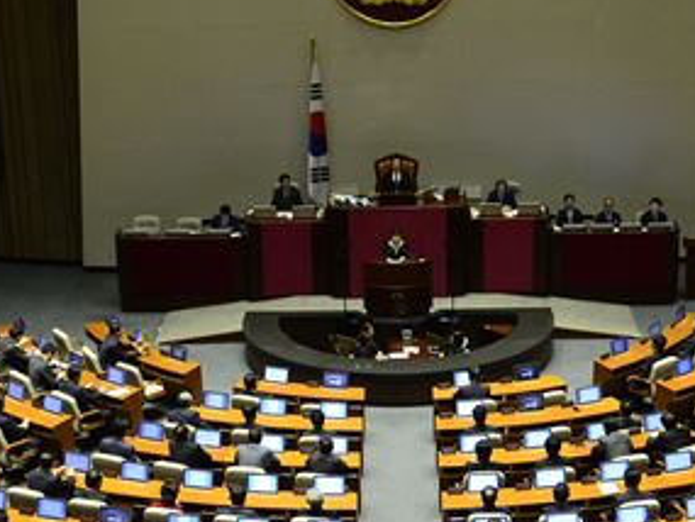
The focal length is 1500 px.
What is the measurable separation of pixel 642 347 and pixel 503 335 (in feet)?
7.84

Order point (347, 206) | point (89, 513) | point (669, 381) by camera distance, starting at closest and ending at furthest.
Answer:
point (89, 513)
point (669, 381)
point (347, 206)

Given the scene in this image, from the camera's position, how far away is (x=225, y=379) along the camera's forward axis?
20.2 meters

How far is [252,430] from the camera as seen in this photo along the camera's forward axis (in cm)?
1613

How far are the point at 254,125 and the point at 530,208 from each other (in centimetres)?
479

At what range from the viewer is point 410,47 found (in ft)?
78.7

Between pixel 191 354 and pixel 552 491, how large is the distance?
8020 millimetres

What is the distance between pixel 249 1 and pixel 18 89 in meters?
4.33

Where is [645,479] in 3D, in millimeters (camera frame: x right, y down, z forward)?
(2917, 2140, 14615)

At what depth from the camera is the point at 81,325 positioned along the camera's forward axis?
22.5 meters

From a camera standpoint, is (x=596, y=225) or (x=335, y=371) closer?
(x=335, y=371)

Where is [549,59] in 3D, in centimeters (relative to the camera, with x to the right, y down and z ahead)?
(324, -322, 2391)

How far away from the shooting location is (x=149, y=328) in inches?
874

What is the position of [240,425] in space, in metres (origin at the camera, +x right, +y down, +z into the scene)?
(-1.21, 1.86, 16.99)

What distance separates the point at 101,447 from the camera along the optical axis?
15.8 meters

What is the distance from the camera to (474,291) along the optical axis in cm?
2257

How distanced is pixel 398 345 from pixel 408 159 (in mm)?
3983

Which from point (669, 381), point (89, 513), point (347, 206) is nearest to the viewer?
point (89, 513)

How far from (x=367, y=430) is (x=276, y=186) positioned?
7284 mm

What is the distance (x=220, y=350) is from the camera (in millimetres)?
21218

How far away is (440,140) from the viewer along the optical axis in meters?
24.3

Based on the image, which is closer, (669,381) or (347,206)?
(669,381)

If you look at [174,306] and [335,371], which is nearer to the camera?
[335,371]
